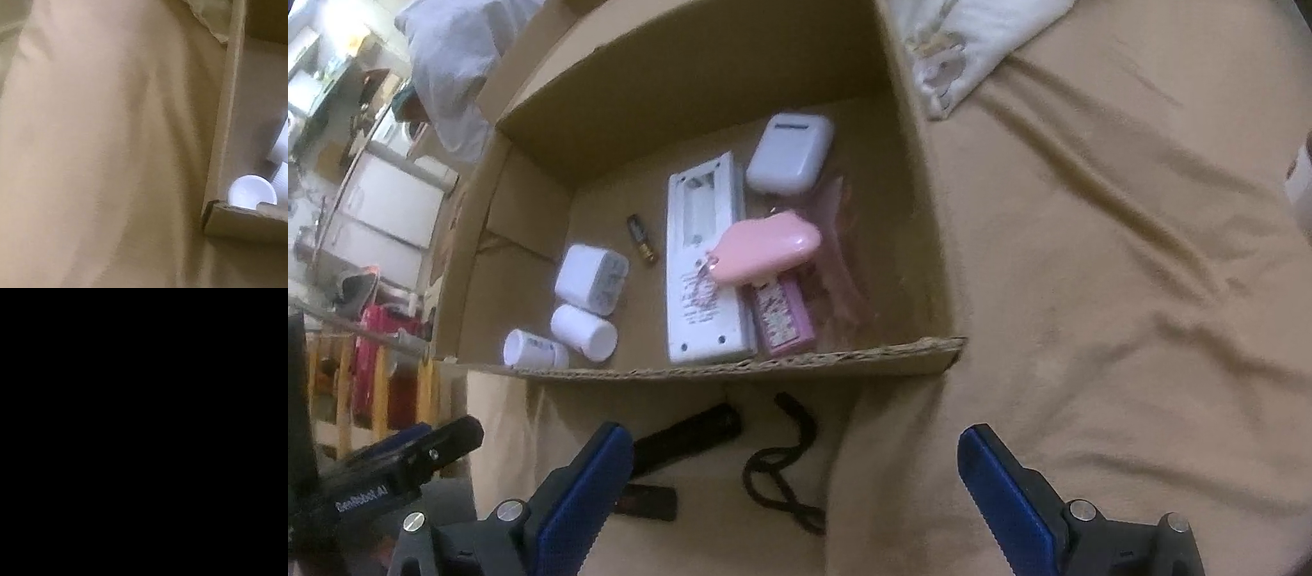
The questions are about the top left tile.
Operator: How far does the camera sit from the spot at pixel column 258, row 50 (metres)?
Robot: about 0.241 m
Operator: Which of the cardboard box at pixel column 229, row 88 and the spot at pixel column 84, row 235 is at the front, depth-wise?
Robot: the cardboard box at pixel column 229, row 88
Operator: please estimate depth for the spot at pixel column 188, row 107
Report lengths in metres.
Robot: about 0.225 m
